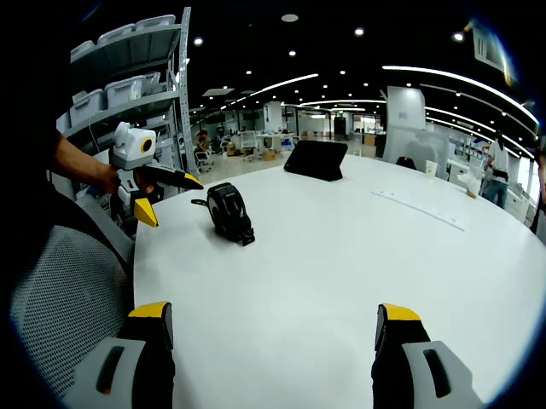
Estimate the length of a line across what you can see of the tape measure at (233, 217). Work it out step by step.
Real size ≈ 11.6 cm
Endpoints: (208, 189), (253, 241)
Size in pixels = √((253 - 208)² + (241 - 189)²) = 69 px
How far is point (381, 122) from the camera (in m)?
4.102
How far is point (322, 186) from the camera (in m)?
0.513
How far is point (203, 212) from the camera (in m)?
0.395
